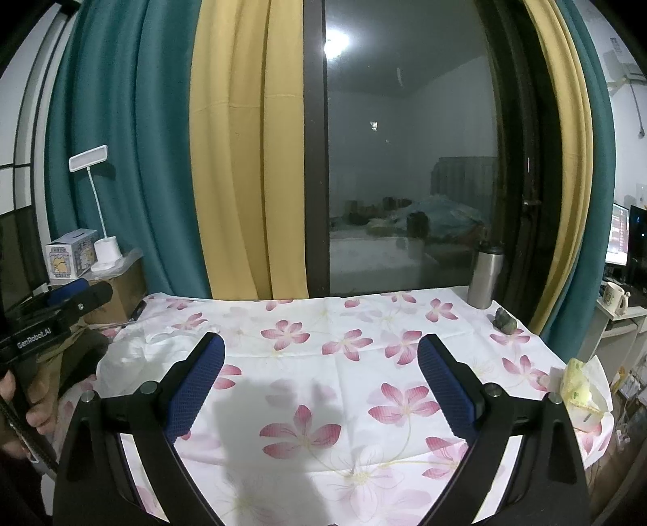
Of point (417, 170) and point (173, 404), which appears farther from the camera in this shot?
point (417, 170)

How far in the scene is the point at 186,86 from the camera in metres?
0.412

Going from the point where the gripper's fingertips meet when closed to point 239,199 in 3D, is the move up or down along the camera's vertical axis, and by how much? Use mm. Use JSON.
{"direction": "up", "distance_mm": 186}

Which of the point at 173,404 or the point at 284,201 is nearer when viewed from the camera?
the point at 173,404

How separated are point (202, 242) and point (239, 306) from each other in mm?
185

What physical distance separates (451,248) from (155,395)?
104.1cm

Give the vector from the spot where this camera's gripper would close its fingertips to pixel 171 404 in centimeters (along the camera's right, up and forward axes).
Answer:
(-5.0, -0.8, -6.8)

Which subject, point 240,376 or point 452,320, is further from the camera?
point 452,320

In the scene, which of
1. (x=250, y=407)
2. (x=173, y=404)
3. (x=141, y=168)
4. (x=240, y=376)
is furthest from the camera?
(x=141, y=168)

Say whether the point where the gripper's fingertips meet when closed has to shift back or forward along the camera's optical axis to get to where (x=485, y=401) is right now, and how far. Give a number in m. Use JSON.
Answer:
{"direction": "back", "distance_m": 0.069}

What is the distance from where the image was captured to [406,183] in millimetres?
750

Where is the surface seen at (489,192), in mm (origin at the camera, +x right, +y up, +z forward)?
(748, 338, 888)

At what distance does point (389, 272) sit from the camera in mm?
828

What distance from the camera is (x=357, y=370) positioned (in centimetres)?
39.0

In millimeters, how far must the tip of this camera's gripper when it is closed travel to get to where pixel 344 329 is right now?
392

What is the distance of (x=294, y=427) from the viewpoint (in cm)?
28.6

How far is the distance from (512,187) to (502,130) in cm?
26.7

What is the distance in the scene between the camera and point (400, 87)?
60.4cm

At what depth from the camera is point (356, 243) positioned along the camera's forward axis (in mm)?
768

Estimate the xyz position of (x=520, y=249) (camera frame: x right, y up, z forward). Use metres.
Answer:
(0.770, 0.073, 0.737)

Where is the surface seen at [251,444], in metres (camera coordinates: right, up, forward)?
(-0.092, -0.229, 0.255)

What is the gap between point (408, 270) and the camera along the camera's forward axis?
85.5 centimetres

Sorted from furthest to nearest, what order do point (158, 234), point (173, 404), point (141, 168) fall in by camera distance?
point (158, 234) > point (141, 168) > point (173, 404)

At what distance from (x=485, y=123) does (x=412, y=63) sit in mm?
445

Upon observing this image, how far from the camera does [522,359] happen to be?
33.6 cm

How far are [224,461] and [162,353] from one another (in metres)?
0.200

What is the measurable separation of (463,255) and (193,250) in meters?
1.016
